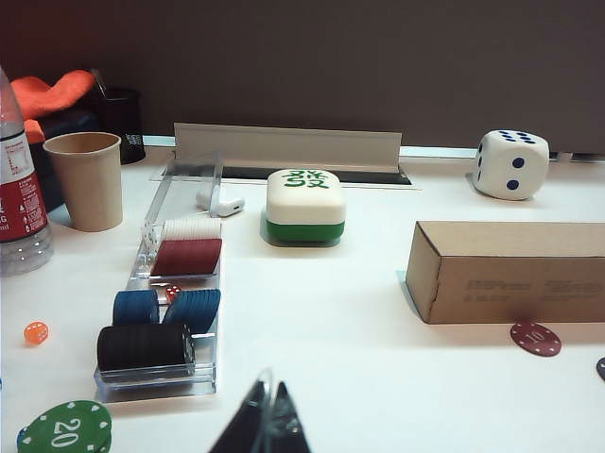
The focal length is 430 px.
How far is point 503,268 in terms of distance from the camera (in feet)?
1.138

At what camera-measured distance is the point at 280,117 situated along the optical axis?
28.47 inches

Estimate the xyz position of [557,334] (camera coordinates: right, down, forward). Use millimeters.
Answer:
(207, 90, 363)

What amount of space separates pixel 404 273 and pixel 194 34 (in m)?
0.486

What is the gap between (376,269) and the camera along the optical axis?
0.439 meters

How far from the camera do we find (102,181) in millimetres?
456

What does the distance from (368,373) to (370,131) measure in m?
0.509

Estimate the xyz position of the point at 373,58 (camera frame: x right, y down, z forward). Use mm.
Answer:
(100, -268, 678)

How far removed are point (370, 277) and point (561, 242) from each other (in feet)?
0.553

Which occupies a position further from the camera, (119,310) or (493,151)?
(493,151)

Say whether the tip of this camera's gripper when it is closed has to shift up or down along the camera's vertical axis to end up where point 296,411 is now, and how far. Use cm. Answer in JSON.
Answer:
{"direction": "down", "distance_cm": 8.3}

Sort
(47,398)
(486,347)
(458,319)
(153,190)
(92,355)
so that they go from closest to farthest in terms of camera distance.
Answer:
(47,398) < (92,355) < (486,347) < (458,319) < (153,190)

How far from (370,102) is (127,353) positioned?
570 millimetres

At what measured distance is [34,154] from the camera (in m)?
0.465

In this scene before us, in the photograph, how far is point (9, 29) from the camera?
0.640 meters

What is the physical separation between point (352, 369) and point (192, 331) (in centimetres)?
12.0

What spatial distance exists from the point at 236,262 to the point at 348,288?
0.117 m

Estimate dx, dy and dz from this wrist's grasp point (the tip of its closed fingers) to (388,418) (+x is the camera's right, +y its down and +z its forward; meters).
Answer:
(0.060, 0.087, 0.186)

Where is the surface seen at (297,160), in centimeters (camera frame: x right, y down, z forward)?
(-2.2, -11.2, 71.4)

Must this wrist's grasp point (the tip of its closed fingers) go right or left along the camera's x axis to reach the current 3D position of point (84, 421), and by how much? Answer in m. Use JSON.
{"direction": "left", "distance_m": 0.099}

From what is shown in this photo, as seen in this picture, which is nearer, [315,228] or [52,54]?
[315,228]

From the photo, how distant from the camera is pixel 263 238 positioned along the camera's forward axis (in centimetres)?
48.4

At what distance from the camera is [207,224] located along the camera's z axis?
425 mm

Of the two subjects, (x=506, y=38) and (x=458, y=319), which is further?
(x=506, y=38)

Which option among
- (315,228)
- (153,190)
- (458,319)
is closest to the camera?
(458,319)

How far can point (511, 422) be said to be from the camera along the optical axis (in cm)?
28.4

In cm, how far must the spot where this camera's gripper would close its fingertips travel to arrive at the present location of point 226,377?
22.5
